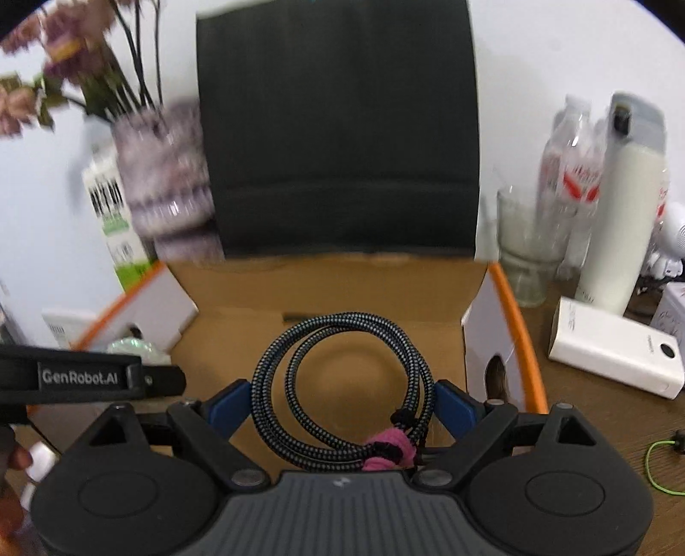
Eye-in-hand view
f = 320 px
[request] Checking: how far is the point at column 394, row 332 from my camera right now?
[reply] 0.154 meters or so.
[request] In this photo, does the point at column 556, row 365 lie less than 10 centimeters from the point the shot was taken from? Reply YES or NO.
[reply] NO
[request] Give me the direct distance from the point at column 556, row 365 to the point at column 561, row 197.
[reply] They're about 0.189 meters apart.
